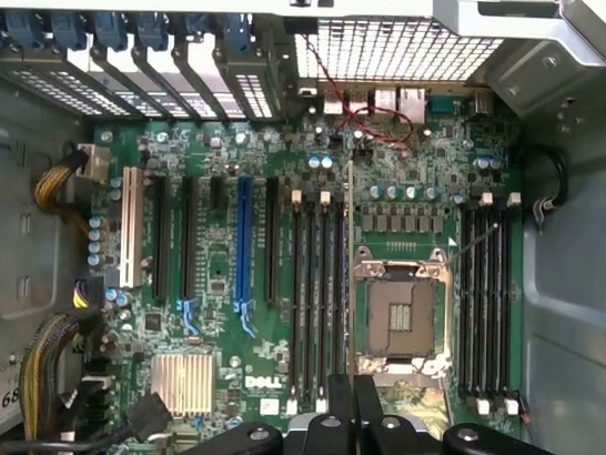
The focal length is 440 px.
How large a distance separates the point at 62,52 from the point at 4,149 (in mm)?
70

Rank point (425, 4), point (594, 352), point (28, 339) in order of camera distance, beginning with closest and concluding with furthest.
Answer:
1. point (425, 4)
2. point (594, 352)
3. point (28, 339)

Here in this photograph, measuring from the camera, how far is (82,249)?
1.070 ft

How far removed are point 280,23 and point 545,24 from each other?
0.400ft

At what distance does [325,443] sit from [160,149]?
28.3 cm

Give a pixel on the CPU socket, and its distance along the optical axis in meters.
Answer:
(404,313), 0.321 meters

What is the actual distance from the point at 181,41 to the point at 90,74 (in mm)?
61

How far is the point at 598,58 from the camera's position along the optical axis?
0.613 feet

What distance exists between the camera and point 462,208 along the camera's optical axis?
0.319m

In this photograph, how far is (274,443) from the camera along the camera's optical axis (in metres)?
0.092

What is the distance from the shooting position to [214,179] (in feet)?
1.049

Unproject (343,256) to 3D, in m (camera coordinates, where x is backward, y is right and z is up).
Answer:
(-0.323, 0.030, -0.022)

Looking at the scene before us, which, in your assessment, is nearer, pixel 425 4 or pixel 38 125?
pixel 425 4

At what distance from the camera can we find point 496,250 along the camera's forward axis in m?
0.319

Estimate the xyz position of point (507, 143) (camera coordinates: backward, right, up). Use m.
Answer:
(-0.322, 0.154, 0.063)

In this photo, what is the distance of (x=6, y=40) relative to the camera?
21.8 centimetres

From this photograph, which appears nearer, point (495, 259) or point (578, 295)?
point (578, 295)

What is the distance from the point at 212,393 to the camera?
0.318 metres

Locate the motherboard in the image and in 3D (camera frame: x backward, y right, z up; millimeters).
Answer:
(219, 320), at (-326, -62, -69)
